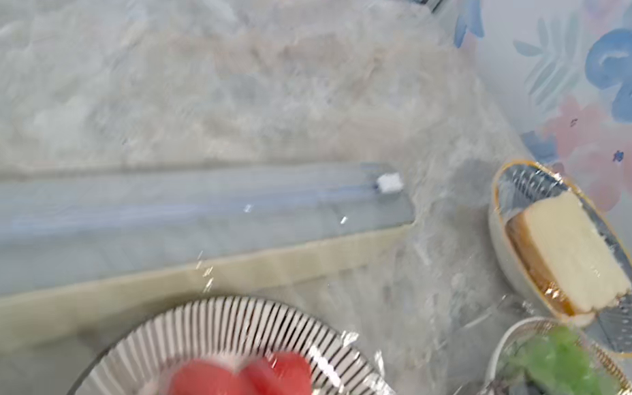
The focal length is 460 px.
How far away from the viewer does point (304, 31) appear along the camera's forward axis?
20.23 inches

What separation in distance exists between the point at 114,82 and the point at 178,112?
0.05m

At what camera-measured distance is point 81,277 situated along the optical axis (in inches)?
7.08

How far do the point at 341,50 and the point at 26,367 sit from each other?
43.6cm

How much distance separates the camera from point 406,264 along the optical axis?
1.296 ft

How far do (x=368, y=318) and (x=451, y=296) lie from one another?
0.10m

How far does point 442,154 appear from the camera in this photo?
52.5 cm

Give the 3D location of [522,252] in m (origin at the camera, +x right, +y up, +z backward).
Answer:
(0.184, -0.050, -0.434)

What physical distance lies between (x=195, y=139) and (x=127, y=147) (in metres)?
0.05

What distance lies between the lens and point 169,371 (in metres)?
0.22

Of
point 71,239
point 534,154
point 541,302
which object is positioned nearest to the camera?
point 71,239

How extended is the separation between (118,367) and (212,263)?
0.06m

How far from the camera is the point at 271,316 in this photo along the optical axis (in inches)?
10.02

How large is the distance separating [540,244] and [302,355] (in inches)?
11.24

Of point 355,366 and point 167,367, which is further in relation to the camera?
point 355,366

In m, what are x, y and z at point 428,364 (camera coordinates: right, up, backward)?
(0.084, -0.120, -0.344)

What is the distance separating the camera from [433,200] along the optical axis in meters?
0.47

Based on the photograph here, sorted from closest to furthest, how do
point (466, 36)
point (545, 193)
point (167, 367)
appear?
point (167, 367), point (545, 193), point (466, 36)

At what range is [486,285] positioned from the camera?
43.9 centimetres

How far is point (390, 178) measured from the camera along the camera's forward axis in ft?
1.06

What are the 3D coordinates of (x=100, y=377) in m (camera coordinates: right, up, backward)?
(-0.099, -0.077, -0.191)

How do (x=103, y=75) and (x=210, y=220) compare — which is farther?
(x=103, y=75)

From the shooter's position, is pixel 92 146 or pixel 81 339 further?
pixel 92 146
